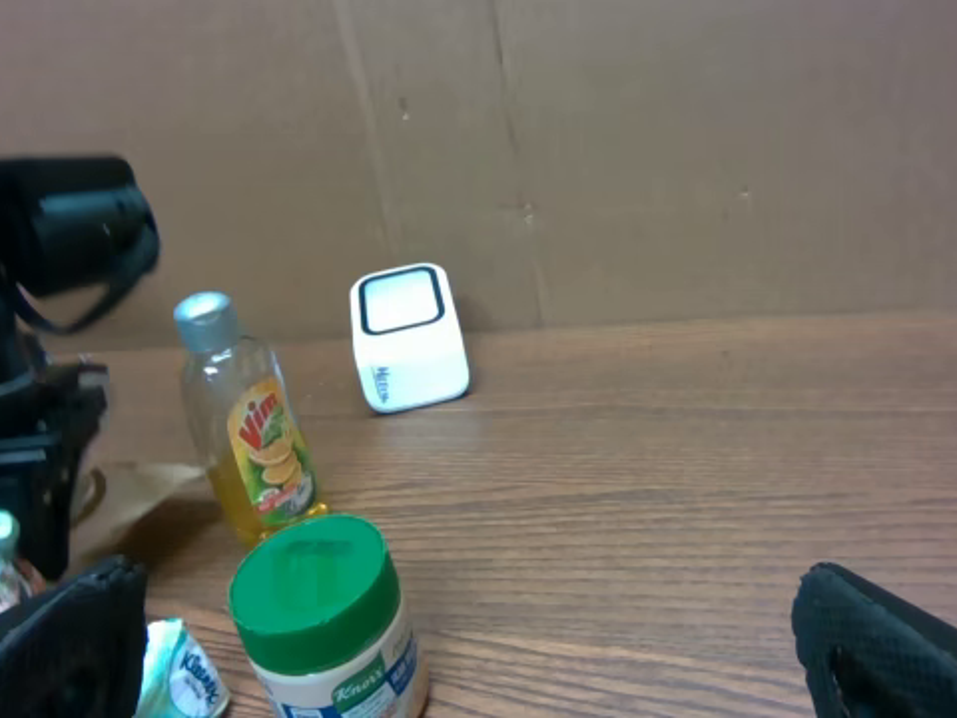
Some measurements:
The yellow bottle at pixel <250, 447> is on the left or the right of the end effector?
Left for the yellow bottle at pixel <250, 447>.

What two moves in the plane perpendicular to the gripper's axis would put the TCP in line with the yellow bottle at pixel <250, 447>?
Shift 13.8 cm to the left and 13.1 cm down.

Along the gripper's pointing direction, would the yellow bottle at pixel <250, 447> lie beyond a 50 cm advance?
No.

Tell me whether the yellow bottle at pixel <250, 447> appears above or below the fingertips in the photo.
In the photo, the yellow bottle at pixel <250, 447> is above the fingertips.

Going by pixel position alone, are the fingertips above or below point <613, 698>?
In the photo, the fingertips are above point <613, 698>.

